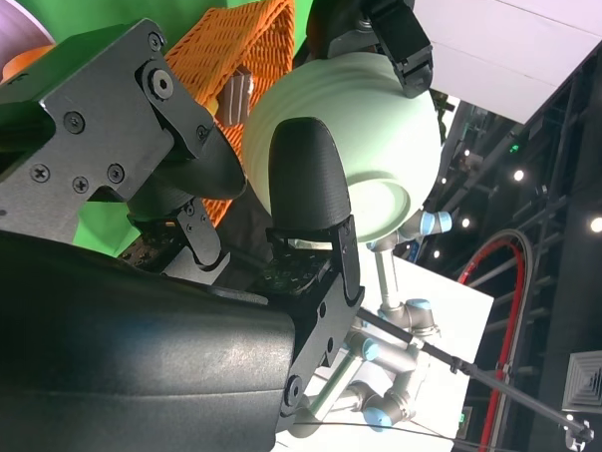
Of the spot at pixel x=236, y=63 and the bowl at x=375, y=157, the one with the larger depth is the spot at pixel x=236, y=63.
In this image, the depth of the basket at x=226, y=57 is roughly 35.0 centimetres.
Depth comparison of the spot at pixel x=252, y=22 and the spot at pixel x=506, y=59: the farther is the spot at pixel x=506, y=59.
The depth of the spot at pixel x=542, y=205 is 447.0 centimetres.
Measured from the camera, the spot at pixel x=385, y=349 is 177.3 centimetres away.
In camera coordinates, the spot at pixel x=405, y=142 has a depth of 30.9 centimetres.
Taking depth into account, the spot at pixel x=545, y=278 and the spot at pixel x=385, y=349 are 317.8 centimetres apart.
